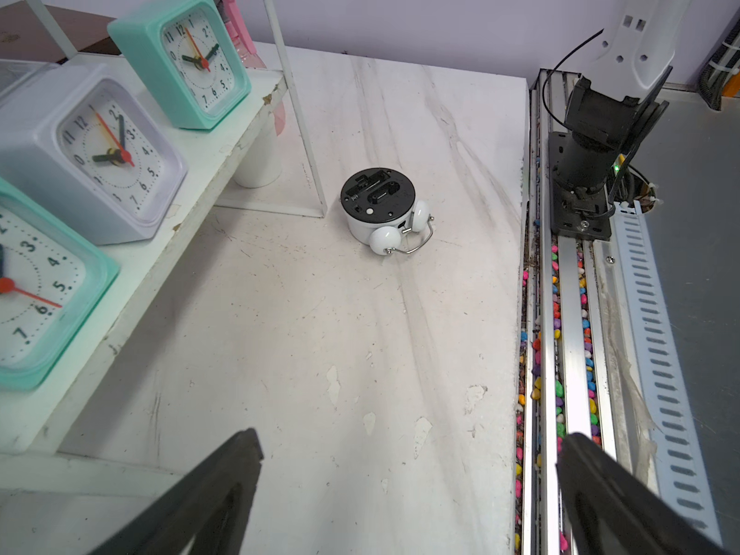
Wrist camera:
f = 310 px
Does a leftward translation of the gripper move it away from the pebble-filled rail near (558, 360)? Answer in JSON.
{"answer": true}
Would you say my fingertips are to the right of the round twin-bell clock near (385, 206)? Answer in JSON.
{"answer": true}
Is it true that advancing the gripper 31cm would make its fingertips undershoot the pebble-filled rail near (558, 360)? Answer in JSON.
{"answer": false}
